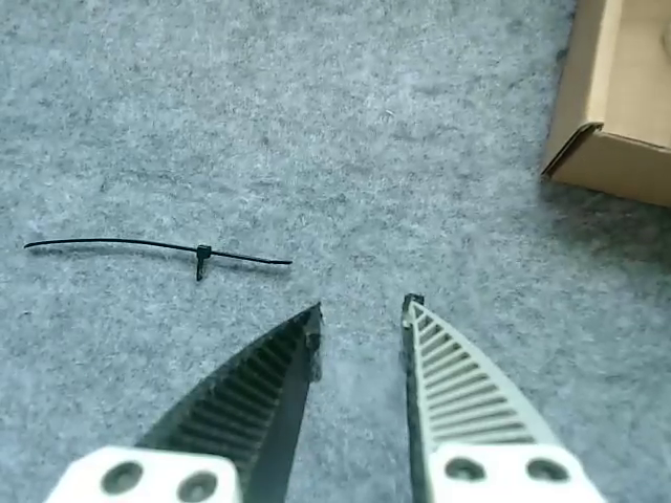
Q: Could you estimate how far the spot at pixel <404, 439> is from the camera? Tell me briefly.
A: The spot at pixel <404, 439> sits about 16.4cm away.
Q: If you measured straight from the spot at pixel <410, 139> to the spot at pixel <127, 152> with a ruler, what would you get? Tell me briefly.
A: Looks like 11.8cm.
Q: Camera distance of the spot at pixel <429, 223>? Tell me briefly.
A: I'd say 17.9cm.
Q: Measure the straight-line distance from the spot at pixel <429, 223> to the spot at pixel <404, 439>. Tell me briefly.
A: About 7.8cm apart.
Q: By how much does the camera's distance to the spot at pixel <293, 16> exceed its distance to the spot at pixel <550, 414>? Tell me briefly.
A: 4.4cm.
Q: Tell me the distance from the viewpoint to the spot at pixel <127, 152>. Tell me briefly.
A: It's about 20.0cm away.
